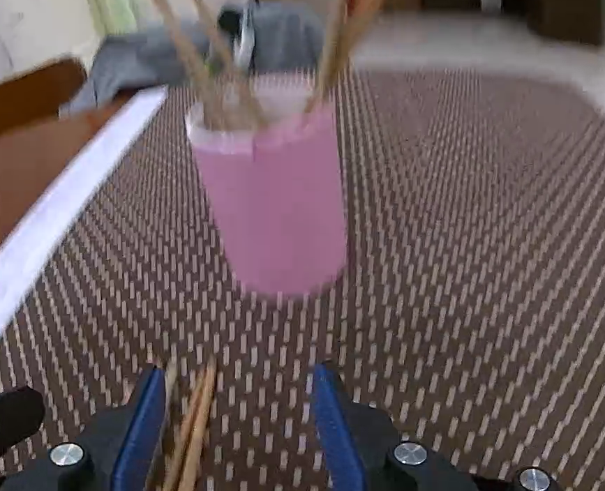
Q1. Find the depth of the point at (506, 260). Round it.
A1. 27cm.

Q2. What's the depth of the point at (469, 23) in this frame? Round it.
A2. 333cm.

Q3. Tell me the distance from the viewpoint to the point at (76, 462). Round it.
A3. 7cm.

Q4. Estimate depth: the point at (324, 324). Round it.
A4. 25cm.

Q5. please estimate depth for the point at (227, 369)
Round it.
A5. 23cm.

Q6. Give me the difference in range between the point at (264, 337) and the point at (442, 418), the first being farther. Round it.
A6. 5cm.

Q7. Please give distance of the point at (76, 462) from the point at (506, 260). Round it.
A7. 28cm.

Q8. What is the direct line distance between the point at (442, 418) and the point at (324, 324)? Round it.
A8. 9cm.

